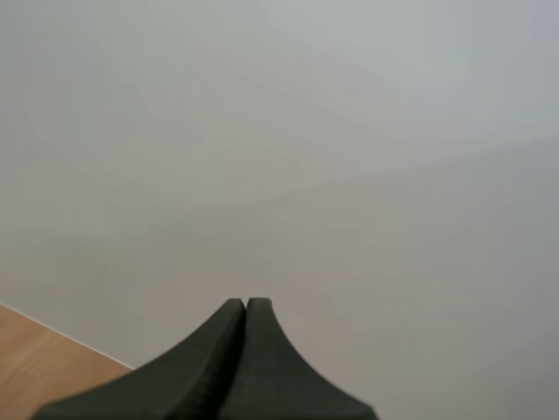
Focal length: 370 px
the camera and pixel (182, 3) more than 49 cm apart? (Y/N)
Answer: N
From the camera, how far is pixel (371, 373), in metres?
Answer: About 0.411 m from the camera.
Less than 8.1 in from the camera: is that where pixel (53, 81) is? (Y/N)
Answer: N
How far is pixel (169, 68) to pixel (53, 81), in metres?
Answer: About 0.128 m.
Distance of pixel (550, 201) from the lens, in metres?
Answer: Approximately 0.358 m.
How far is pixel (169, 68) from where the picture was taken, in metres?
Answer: The camera is 0.373 m from pixel (169, 68).
